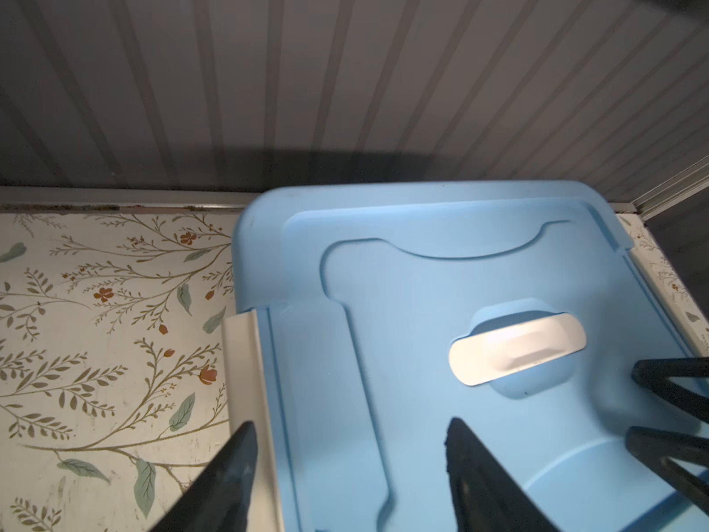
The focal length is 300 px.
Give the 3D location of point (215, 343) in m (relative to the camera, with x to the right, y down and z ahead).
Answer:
(-0.142, 0.074, 0.301)

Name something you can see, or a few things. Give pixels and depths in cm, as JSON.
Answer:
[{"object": "blue lid", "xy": [432, 276], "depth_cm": 19.0}, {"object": "white latch", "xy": [247, 369], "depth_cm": 14.0}]

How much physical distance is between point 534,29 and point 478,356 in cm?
31.4

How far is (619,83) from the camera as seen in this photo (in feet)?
1.24

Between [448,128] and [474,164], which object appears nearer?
[448,128]

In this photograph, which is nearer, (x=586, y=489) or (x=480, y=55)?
(x=586, y=489)

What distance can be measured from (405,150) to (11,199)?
45.8 cm

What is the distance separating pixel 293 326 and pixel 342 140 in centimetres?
28.0

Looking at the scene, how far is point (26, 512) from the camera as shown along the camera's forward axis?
21.6 cm

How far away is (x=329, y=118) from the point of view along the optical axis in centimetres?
33.9

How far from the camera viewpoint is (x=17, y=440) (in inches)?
9.08

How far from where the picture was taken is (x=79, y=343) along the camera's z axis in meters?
0.27

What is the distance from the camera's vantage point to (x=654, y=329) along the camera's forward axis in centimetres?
23.2

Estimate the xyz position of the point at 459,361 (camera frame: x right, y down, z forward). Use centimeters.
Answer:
(5.9, 5.0, 16.8)

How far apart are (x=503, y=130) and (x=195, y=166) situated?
405mm

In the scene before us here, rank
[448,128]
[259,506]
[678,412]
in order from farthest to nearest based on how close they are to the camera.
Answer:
[448,128] > [678,412] > [259,506]

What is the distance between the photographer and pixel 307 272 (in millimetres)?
166

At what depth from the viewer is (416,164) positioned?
43.5 centimetres
